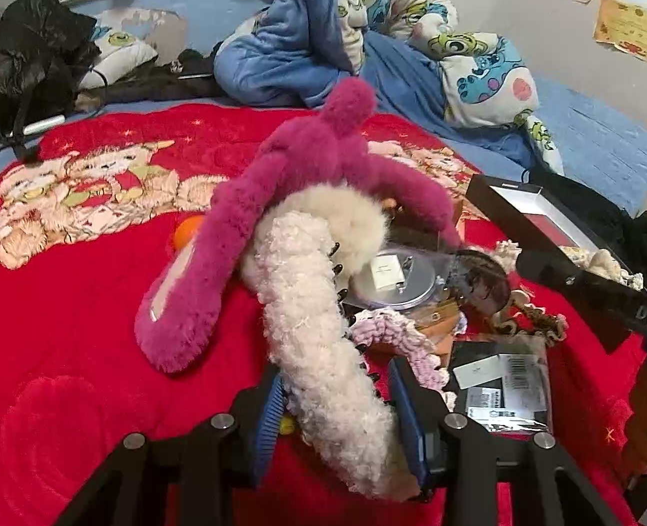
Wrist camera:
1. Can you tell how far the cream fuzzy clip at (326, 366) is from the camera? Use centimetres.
Approximately 9.3 cm
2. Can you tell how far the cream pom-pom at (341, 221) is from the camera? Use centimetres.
Approximately 16.4 cm
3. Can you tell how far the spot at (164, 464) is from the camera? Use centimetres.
Approximately 5.9 cm
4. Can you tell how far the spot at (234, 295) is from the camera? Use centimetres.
Approximately 19.3 cm
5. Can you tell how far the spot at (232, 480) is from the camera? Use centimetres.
Approximately 6.0 cm
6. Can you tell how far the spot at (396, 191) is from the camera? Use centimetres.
Approximately 23.2 cm
